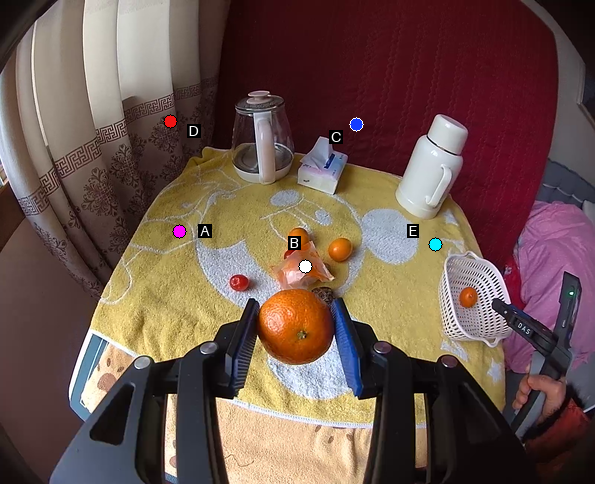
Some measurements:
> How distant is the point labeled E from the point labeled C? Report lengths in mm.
~657 millimetres.
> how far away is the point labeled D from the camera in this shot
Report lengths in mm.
~624 millimetres.
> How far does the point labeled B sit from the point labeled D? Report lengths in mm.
~705 millimetres.
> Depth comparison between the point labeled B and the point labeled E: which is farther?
The point labeled E.
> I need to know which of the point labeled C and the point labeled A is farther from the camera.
The point labeled C.
